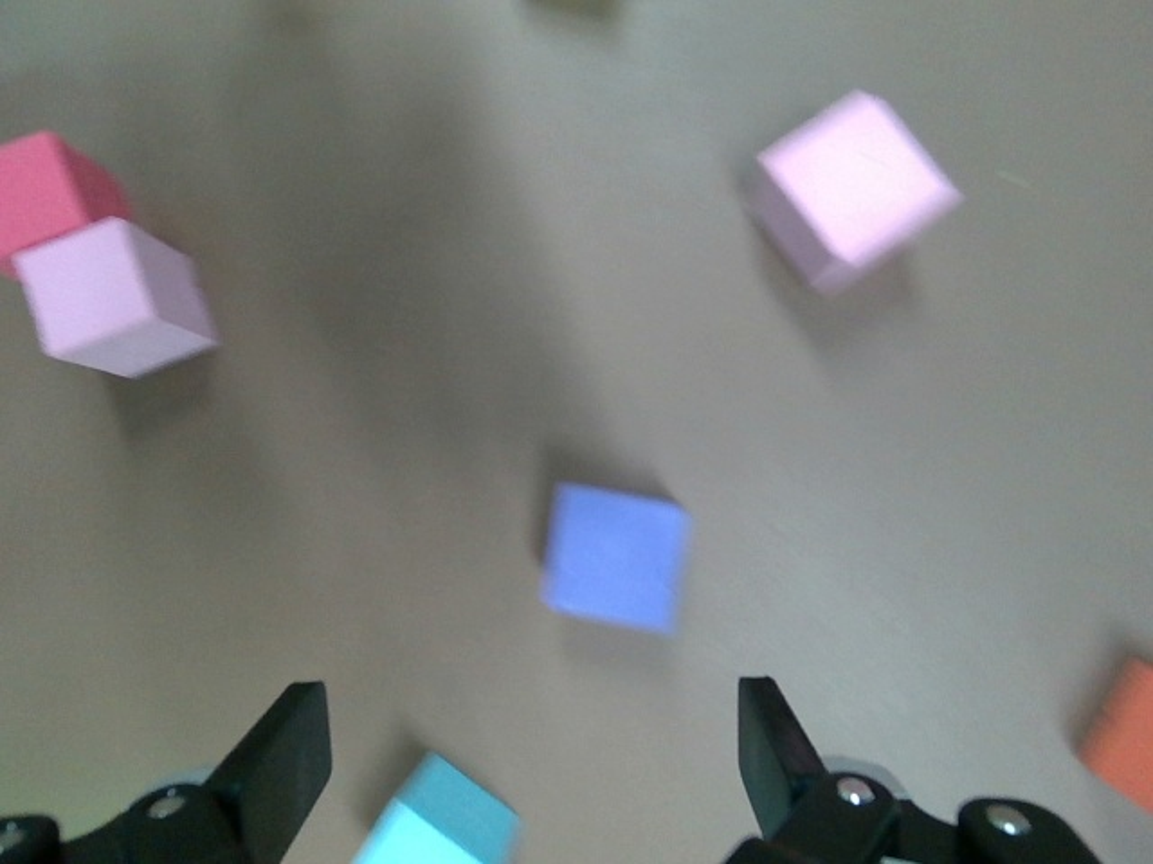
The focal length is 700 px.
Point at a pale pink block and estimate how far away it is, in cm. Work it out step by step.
Position in the image: (118, 306)
Edges: (89, 227), (140, 373)
Size in pixels = √((140 − 89)² + (373 − 227)²) = 155 px
Real size ≈ 8.8 cm
Depth = focal length × real size ÷ size in pixels = 700 × 8.8 ÷ 155 = 39.7 cm
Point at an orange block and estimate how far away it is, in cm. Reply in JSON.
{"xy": [1119, 742], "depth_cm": 34.6}
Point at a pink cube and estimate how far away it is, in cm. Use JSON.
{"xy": [847, 189], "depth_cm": 32.5}
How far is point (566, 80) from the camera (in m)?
0.409
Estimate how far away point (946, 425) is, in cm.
36.9
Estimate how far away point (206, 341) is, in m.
0.418
